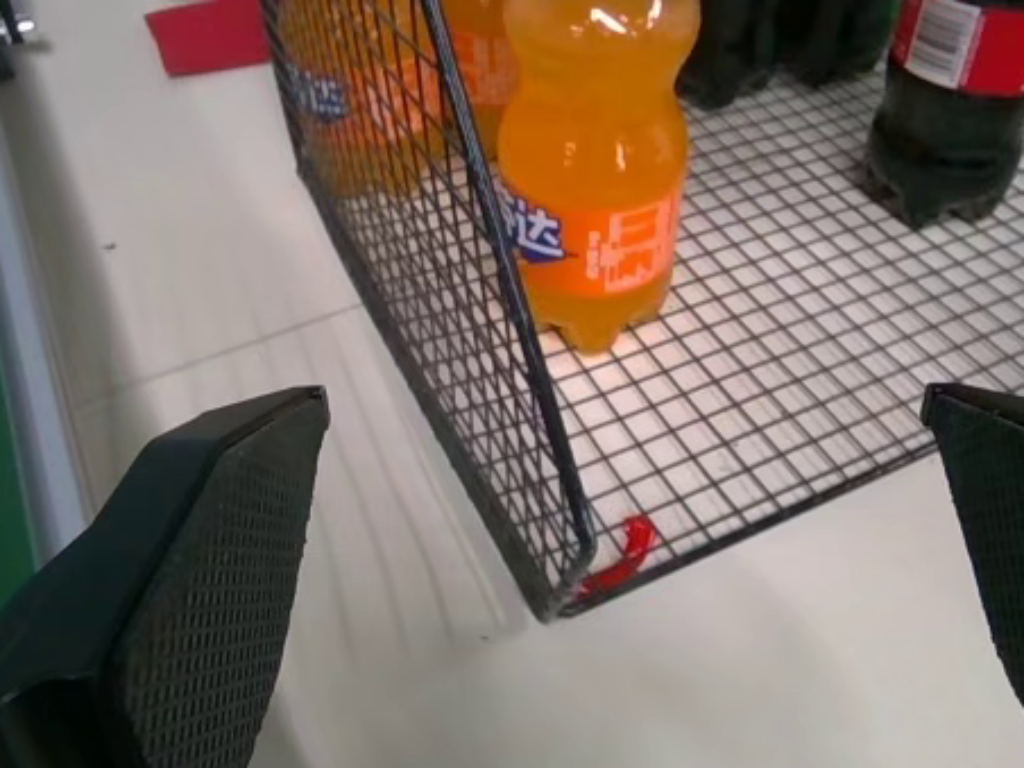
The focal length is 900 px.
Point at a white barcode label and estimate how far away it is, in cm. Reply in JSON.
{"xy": [945, 28], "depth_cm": 31.4}
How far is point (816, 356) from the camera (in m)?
0.314
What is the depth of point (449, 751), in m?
0.214
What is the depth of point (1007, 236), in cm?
36.4
